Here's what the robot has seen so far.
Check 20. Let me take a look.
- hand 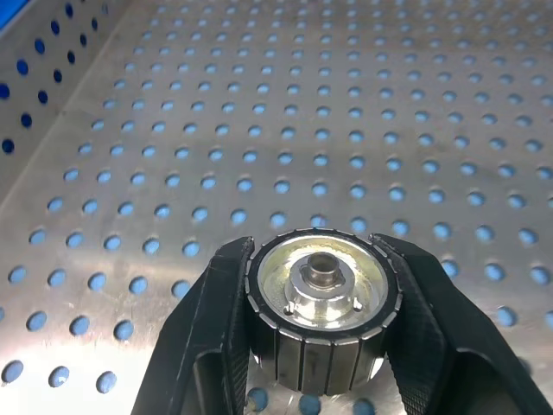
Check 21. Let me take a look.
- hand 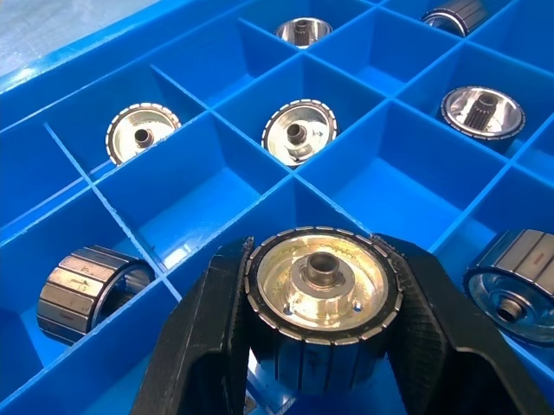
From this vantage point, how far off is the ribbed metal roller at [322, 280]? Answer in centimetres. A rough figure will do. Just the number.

7

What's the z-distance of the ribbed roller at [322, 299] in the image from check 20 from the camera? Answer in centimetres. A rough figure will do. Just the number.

7

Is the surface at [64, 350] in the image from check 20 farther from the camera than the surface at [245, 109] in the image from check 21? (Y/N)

N

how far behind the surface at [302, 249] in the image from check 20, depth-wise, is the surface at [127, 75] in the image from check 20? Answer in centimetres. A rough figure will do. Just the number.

12

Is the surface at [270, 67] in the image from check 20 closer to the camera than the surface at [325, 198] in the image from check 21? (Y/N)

N

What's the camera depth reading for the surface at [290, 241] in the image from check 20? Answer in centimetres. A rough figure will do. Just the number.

9

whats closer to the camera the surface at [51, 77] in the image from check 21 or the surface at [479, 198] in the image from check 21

surface at [479, 198] in the image from check 21

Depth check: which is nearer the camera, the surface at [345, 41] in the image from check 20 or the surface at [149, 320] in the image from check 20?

surface at [149, 320] in the image from check 20

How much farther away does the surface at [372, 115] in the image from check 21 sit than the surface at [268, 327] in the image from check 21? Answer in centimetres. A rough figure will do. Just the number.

7

